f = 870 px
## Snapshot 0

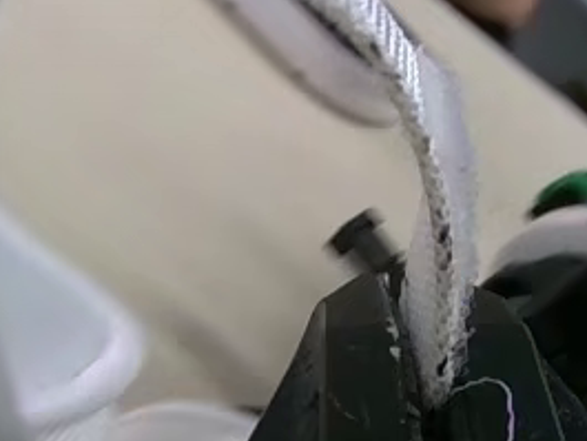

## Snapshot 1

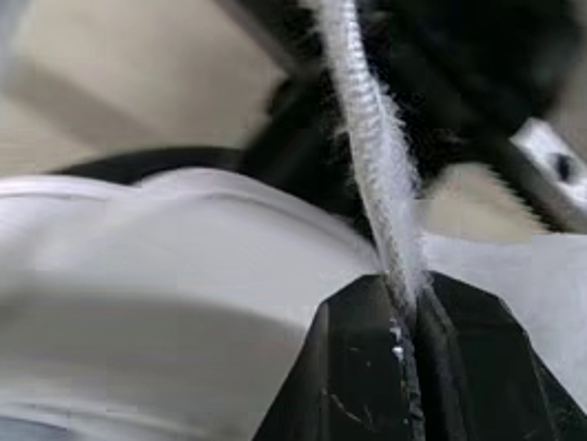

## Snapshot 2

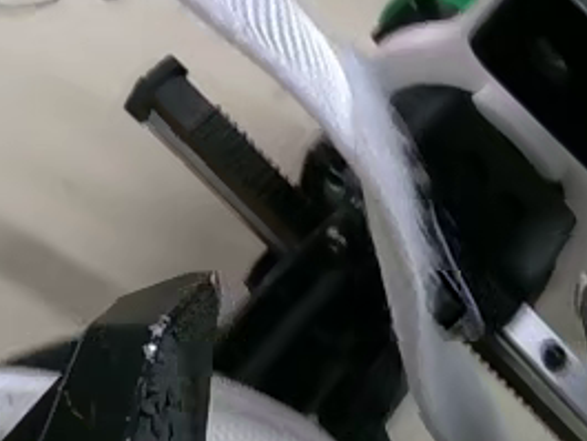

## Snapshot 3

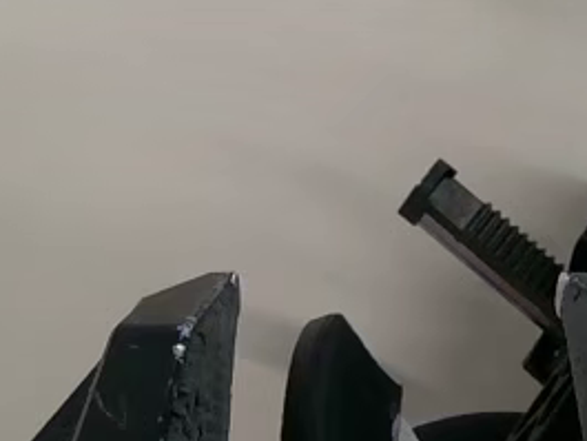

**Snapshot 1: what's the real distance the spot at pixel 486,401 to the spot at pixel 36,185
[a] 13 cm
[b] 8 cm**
b

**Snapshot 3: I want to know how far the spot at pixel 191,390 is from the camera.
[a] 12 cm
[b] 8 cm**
b

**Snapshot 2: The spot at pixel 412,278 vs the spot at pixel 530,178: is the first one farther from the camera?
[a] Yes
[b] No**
b

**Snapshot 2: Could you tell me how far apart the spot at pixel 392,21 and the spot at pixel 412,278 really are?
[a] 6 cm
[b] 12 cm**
b

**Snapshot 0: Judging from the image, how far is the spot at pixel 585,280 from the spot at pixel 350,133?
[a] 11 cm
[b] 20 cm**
b

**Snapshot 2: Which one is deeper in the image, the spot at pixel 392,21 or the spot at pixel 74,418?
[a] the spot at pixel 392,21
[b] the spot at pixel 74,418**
a

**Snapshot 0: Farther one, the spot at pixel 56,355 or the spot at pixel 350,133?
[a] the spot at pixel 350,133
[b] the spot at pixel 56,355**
a

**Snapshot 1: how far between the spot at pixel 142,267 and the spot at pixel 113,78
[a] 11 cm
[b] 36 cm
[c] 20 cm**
a

